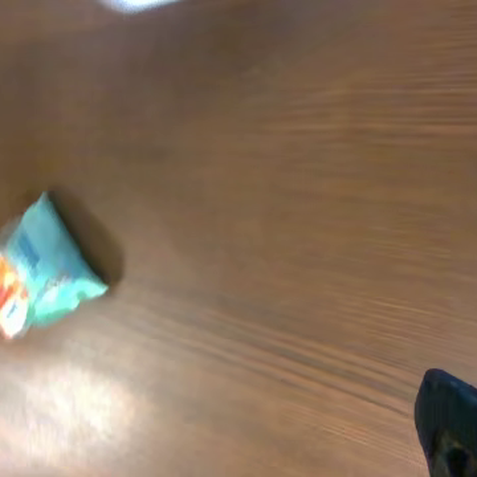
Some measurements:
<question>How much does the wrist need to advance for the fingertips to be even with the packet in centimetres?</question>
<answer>Around 25.8 centimetres.</answer>
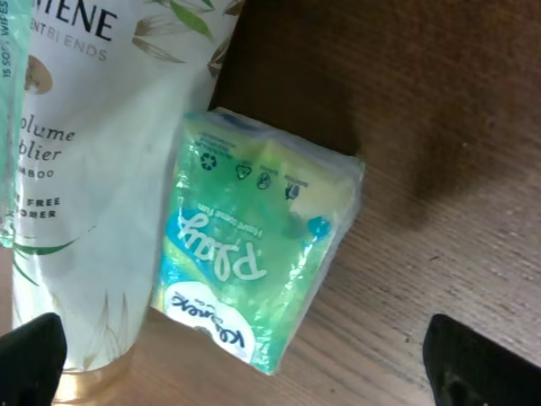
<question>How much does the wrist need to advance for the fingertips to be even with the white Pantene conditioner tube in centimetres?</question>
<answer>Around 1.8 centimetres.</answer>
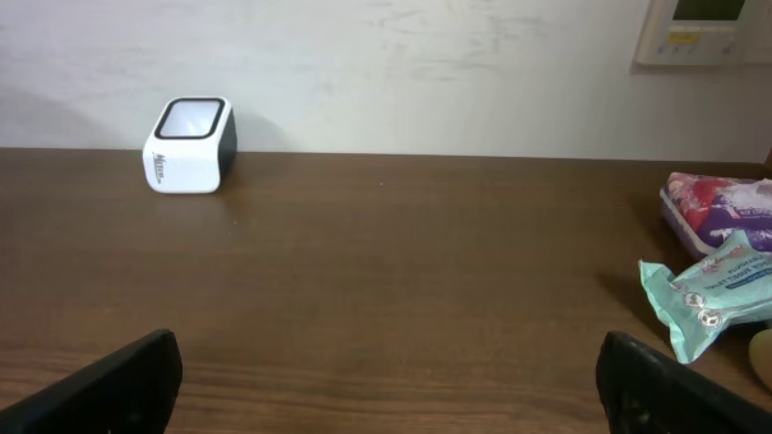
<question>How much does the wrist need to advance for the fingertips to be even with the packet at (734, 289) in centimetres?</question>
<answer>Around 18.0 centimetres.</answer>
